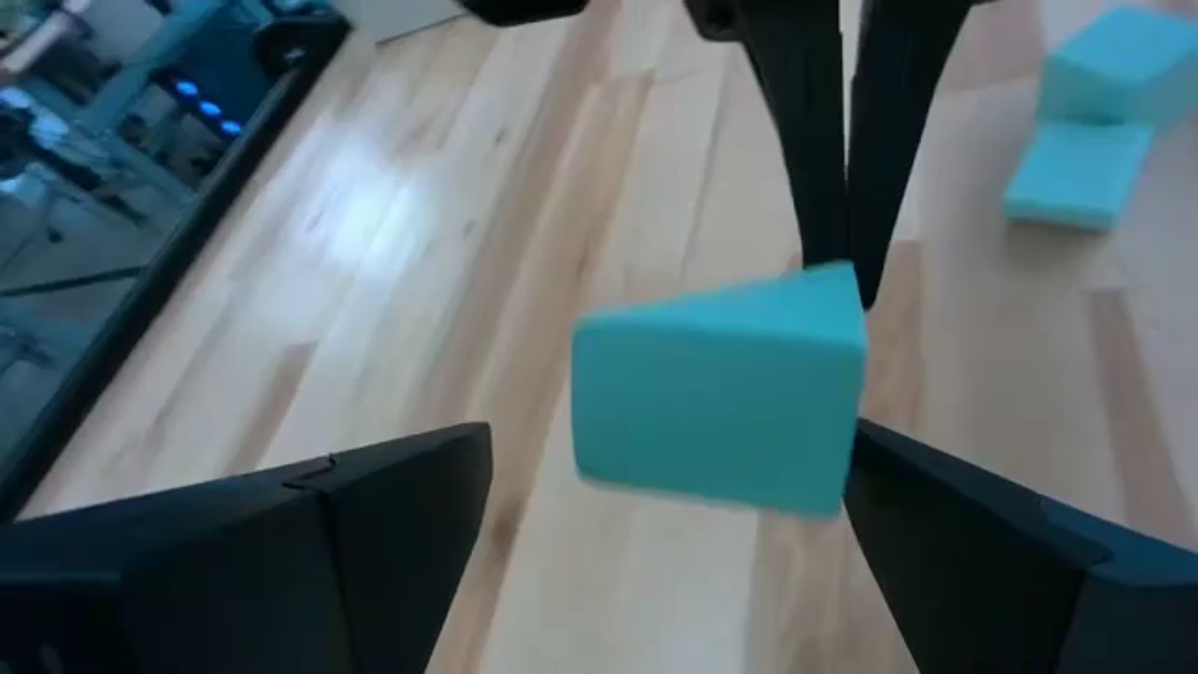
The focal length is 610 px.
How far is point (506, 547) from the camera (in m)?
0.221
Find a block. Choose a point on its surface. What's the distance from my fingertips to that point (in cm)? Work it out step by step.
Where the fingertips would meet: pixel (661, 449), depth ≈ 11.0 cm
Block: pixel (717, 377), depth ≈ 9.0 cm
Forward = object depth − fingertip depth = 9.0 − 11.0 = -2.0 cm
Right of the fingertips ≈ 0.7 cm
Down from the fingertips ≈ -1.4 cm
Distance = √(forward² + right² + down²) = √((-2.0)² + 0.7² + (-1.4)²) = 2.5 cm
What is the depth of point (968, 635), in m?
0.073
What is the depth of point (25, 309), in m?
2.727
